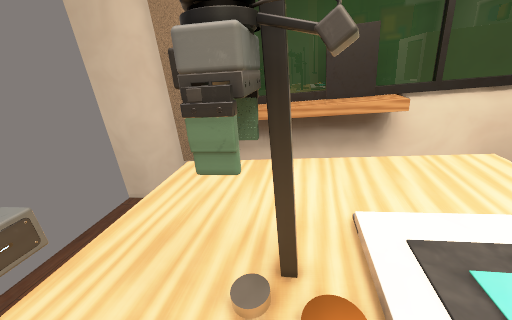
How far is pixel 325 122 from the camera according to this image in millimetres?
1754

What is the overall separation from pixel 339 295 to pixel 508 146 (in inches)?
81.38

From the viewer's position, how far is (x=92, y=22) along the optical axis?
5.916 feet

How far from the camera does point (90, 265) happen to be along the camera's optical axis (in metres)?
0.424

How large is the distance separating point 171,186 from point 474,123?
1971 millimetres

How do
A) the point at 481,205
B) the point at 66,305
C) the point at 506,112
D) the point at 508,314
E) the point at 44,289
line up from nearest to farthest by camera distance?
the point at 508,314, the point at 66,305, the point at 44,289, the point at 481,205, the point at 506,112

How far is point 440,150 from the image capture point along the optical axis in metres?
1.676

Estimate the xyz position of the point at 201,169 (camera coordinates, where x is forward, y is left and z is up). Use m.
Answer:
(0.195, 0.046, -0.008)

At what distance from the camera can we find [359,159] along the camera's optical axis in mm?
751

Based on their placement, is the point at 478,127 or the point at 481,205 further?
the point at 478,127

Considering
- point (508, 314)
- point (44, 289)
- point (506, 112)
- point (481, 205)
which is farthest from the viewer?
point (506, 112)

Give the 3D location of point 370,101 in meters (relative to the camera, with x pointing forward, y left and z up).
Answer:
(1.395, -0.689, 0.352)

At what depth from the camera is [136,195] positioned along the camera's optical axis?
2377 millimetres

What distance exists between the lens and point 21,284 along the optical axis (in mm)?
1445

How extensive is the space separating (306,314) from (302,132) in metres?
1.616

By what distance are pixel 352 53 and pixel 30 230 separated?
1714 mm

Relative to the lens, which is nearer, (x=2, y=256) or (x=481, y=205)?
(x=2, y=256)

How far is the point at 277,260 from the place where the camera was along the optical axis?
0.391 m

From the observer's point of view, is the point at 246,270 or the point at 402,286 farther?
the point at 246,270

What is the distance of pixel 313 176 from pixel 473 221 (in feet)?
1.144

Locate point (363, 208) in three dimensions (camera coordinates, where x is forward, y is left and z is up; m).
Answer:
(0.503, -0.233, -0.105)

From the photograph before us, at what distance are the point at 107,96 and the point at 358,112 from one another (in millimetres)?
2028

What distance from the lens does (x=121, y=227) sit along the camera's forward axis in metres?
0.528
